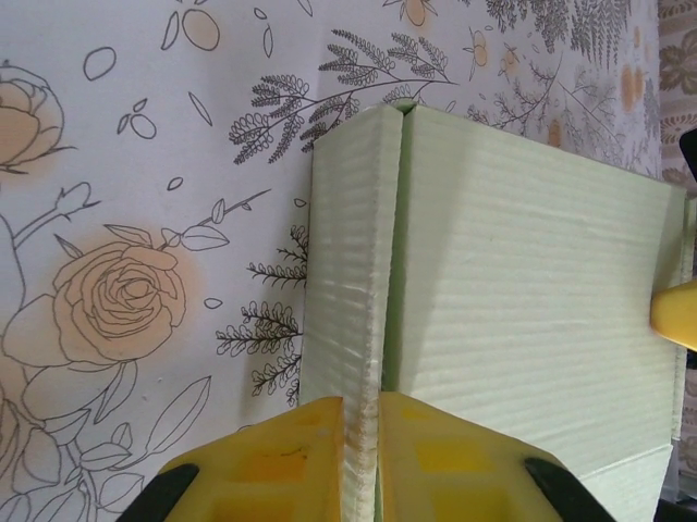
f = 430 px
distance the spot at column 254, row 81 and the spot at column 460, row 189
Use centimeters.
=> 6.0 cm.
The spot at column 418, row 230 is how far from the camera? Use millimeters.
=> 98 mm.
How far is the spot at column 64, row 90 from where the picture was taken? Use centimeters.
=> 8.1 cm.
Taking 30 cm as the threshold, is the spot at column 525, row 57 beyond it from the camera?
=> No.
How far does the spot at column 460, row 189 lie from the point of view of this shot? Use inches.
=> 4.1 in.
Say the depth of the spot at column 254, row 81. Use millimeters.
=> 110 mm.
